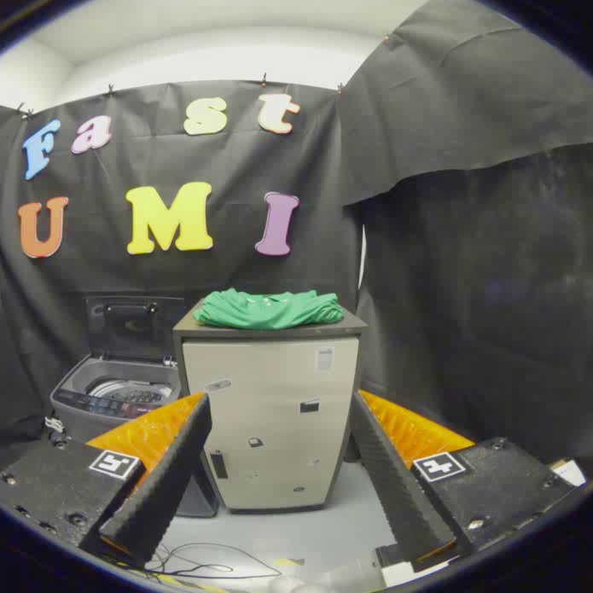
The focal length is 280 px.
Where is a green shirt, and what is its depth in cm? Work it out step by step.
Position in the image: (235, 310)
Opposite edges: (198, 309), (342, 310)
Span in the image = √((342 - 198)² + (310 - 309)²) = 144 px
True span ≈ 29.3 cm
Depth = focal length · true span / span in the image = 280 · 29.3 / 144 = 57.0 cm
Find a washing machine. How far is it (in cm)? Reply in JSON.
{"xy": [122, 382], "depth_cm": 71.0}
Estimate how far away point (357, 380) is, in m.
0.55
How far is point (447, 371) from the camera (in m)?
0.67
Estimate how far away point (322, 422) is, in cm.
56.1
